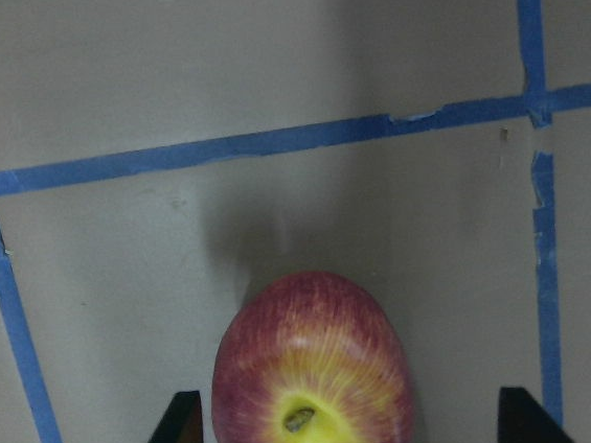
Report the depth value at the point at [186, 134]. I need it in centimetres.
The camera is 20.1 centimetres from the point at [186, 134].

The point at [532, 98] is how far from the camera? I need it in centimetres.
20.0 centimetres, roughly.

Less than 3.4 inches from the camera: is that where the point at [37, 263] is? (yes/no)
No

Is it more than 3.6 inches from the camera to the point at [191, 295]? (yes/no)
Yes

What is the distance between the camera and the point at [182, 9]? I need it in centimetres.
Depth: 19.1 centimetres.

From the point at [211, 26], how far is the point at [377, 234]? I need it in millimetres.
Roughly 109 millimetres.

